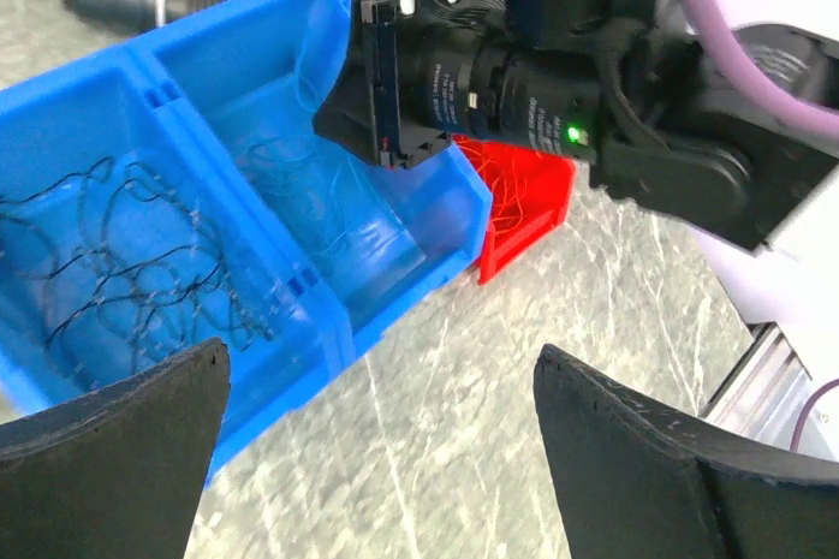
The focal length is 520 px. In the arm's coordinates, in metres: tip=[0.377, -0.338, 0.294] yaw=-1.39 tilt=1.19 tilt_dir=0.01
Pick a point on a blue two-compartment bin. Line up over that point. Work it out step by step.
Blue two-compartment bin: at (136, 216)
Spot straight below the gripper: (253, 400)
Gap right in the image ≈ -0.095 m
Gap up in the image ≈ 0.128 m
Image right, in the arm's axes = (cos(yaw), sin(yaw)) = (cos(-1.39), sin(-1.39)) = (0.180, -0.984)
Image up, in the arm's axes = (-sin(yaw), cos(yaw)) = (0.984, 0.180)
Move = gap right · image right + gap up · image up = -0.095 · (0.180, -0.984) + 0.128 · (0.984, 0.180) = (0.109, 0.117) m
New position = tip + move = (0.377, -0.338) + (0.109, 0.117) = (0.486, -0.221) m
Length of the move = √(0.109² + 0.117²) = 0.160 m
Already lined up (within 0.02 m)? 0.160 ≥ 0.02, so no
